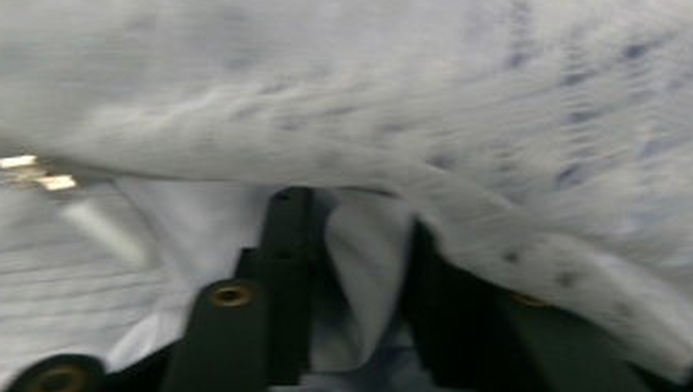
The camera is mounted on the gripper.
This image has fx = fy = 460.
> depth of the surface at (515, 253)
approx. 3.0 in
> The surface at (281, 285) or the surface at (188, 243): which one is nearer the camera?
the surface at (281, 285)
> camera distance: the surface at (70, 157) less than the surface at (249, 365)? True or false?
false
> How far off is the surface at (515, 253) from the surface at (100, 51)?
approx. 5.3 in
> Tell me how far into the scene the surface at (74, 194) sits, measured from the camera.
approx. 5.0 in
